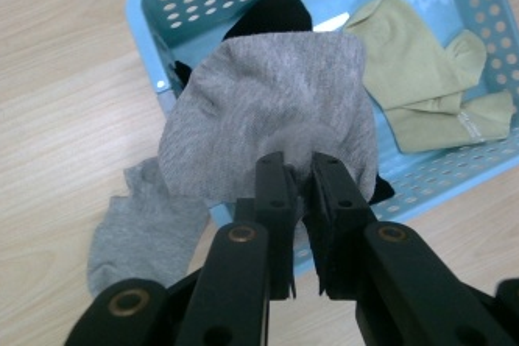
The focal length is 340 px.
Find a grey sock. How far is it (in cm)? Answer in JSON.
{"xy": [147, 234], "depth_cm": 28.1}
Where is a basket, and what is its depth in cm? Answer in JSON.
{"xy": [186, 7], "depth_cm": 24.7}
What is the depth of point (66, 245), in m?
0.283
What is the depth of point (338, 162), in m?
0.102
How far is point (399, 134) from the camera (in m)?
0.317
